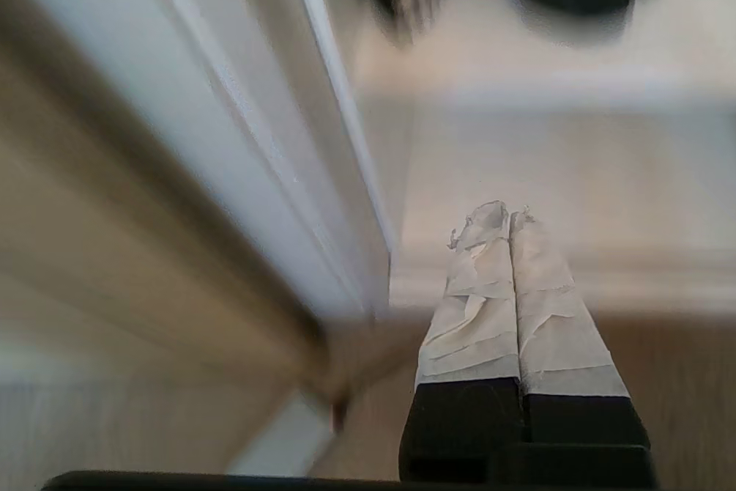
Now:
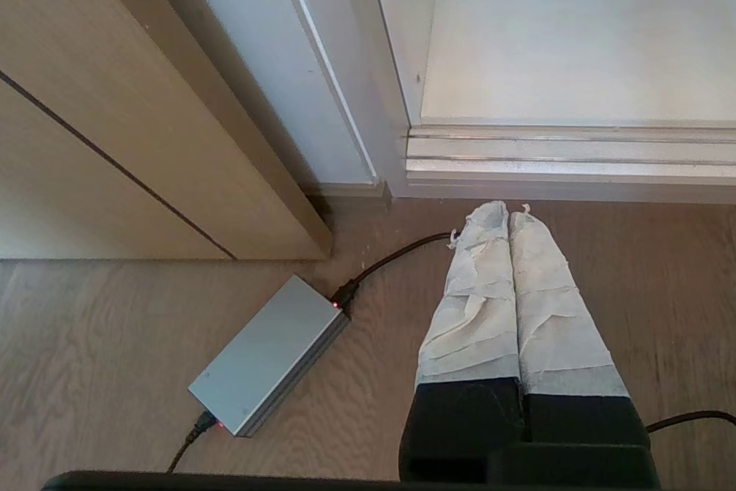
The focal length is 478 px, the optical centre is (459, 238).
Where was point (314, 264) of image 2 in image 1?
[311, 381]
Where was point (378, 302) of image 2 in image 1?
[366, 415]
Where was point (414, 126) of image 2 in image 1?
[393, 254]
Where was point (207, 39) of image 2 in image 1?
[239, 248]
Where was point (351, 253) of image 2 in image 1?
[342, 371]
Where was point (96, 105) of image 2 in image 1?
[162, 319]
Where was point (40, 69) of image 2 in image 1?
[129, 306]
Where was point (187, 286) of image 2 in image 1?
[199, 403]
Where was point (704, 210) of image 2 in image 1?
[632, 328]
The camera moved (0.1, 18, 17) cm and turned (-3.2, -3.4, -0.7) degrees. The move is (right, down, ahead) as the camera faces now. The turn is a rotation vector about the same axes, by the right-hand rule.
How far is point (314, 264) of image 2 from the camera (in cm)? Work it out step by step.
In image 1: (311, 381)
Lens distortion: small
With the camera's turn undone = (311, 381) rotated by (3.2, 3.4, 0.7) degrees = (342, 349)
Parallax in y = 349 - 264 = 85 px
Pixels from centre = 349 - 238 = 111 px
Depth = (focal length × move down - pixels from centre × move ahead) / parallax = (478 × 18 - 111 × 17) / 85 = (8604 - 1887) / 85 = 6717 / 85 = 79.0 cm
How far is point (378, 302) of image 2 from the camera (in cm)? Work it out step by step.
In image 1: (366, 415)
Lens distortion: small
With the camera's turn undone = (366, 415) rotated by (3.2, 3.4, 0.7) degrees = (395, 383)
Parallax in y = 383 - 302 = 81 px
Pixels from centre = 383 - 238 = 145 px
Depth = (focal length × move down - pixels from centre × move ahead) / parallax = (478 × 18 - 145 × 17) / 81 = (8604 - 2465) / 81 = 6139 / 81 = 75.8 cm
